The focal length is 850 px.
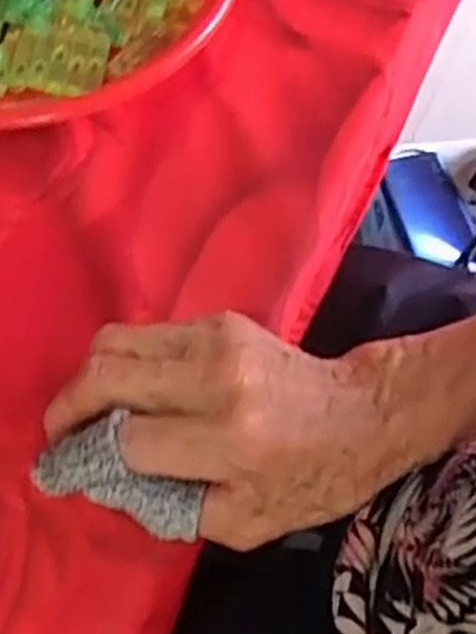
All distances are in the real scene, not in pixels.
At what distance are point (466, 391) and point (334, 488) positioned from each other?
73 millimetres

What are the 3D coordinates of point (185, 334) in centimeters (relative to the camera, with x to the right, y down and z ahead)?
(-2.0, 0.6, 32.9)

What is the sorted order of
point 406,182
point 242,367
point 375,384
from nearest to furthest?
point 242,367, point 375,384, point 406,182

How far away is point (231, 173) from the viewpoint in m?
0.424

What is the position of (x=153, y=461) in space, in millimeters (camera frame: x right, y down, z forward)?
(-30, 50, 304)

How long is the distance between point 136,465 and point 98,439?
0.053 feet

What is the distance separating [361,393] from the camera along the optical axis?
0.351m

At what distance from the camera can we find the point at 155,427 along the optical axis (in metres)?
0.307

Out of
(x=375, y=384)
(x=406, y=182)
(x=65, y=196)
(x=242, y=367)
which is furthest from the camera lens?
(x=406, y=182)

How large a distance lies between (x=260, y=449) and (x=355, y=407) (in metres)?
0.057

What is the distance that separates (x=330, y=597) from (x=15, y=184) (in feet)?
0.803

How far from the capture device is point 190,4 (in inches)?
17.04

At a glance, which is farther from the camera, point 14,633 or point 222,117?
point 222,117

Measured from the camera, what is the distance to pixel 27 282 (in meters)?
0.379

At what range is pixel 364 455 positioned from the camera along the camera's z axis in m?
0.337

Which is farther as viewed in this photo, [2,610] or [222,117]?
[222,117]

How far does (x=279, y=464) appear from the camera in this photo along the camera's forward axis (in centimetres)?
31.1

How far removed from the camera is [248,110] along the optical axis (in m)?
0.432

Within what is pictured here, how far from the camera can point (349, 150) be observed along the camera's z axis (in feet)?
1.386

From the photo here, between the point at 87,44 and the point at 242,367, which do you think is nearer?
the point at 242,367

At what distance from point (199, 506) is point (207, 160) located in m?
0.176

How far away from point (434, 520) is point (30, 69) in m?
0.282

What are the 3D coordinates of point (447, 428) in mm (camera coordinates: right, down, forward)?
(82, 43, 353)
